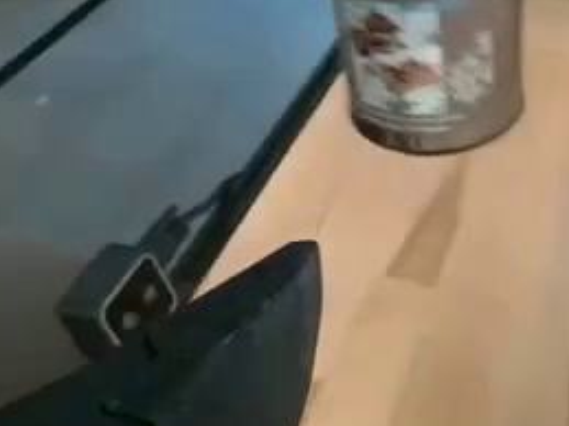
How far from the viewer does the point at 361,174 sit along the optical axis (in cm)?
47.6

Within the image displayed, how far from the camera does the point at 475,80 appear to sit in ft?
0.851

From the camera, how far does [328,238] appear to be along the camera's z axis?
17.47 inches

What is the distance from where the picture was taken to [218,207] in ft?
1.566

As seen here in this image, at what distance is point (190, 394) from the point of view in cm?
6.8

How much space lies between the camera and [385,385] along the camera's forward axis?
14.45 inches

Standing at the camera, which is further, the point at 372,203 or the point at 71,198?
the point at 71,198

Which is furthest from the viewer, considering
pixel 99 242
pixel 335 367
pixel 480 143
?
pixel 99 242

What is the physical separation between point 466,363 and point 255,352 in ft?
1.000

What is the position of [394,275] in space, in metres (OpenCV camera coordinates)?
(0.064, 0.036, 0.414)

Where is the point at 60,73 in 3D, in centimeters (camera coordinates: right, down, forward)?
(-63.4, -41.3, 223.8)

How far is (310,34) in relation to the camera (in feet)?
7.067

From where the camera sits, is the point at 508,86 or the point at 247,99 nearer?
the point at 508,86

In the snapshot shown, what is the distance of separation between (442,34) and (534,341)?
192 millimetres

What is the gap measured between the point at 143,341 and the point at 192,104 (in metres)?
1.964

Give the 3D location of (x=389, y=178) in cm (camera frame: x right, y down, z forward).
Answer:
(7.0, -2.2, 46.9)

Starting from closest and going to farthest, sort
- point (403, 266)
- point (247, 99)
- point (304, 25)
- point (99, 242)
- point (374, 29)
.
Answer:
point (374, 29) < point (403, 266) < point (99, 242) < point (247, 99) < point (304, 25)

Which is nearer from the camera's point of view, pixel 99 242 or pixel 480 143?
pixel 480 143

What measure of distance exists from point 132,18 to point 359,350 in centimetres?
219.1

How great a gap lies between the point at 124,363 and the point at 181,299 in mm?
356

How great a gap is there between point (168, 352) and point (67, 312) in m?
0.315

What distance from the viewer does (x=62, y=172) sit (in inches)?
74.90

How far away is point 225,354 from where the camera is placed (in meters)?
0.075
